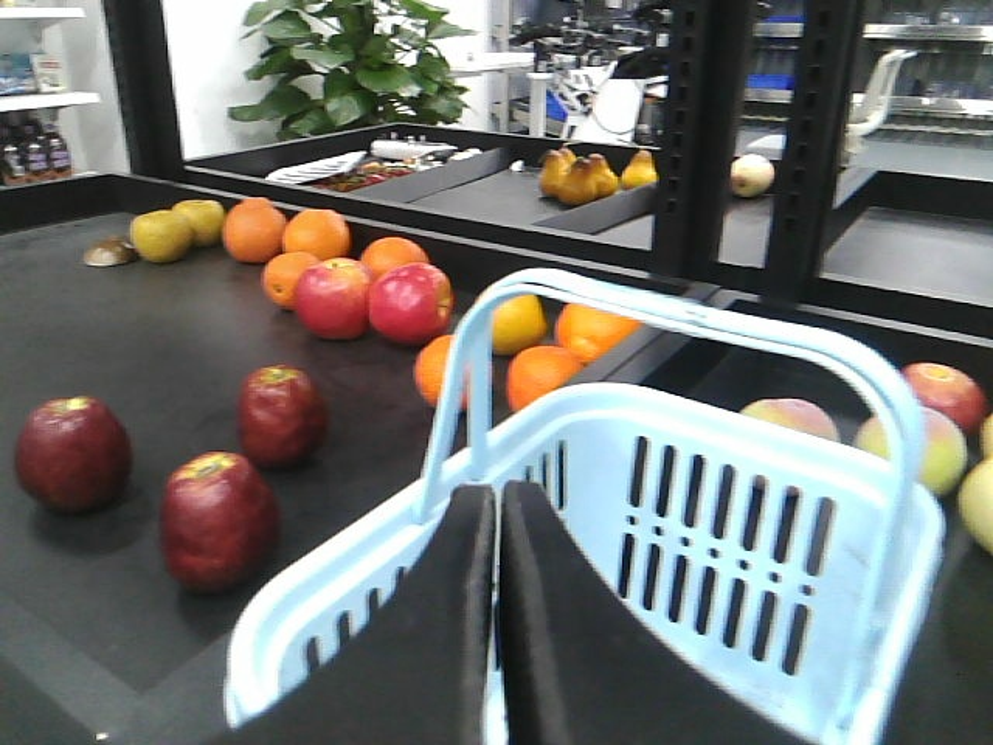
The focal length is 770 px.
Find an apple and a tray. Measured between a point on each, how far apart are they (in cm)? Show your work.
Apple: pixel (219, 519), depth ≈ 47.2 cm
Tray: pixel (112, 652), depth ≈ 45.1 cm
Gap across the image ≈ 9.1 cm
Depth gap = 47.2 - 45.1 = 2.1 cm
Total distance = √(gap across the image² + depth gap²) = √(9.1² + 2.1²) = 9.3 cm
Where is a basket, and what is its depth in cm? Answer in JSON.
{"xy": [815, 531], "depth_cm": 40.9}
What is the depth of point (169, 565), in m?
0.478
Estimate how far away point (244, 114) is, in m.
2.915
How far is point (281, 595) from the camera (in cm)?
28.7
